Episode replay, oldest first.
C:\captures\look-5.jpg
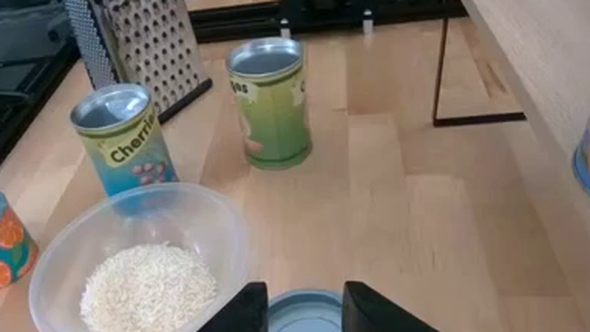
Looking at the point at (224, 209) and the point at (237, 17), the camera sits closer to the point at (224, 209).
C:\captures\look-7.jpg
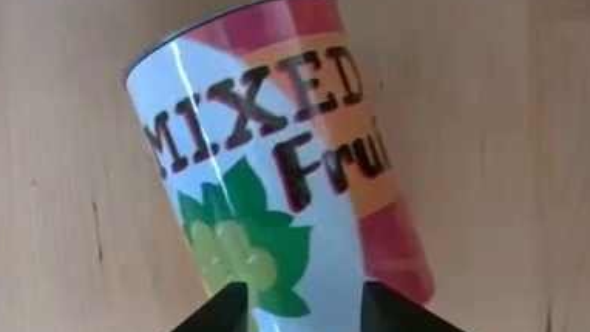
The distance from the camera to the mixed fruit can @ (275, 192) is 5 inches.
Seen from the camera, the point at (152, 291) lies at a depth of 7 inches.
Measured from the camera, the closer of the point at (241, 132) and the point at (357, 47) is the point at (241, 132).
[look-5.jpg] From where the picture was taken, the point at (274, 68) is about 17 inches away.
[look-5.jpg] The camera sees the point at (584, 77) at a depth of 11 inches.
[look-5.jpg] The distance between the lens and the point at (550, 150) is 9 inches.
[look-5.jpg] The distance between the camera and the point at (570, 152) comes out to 9 inches.
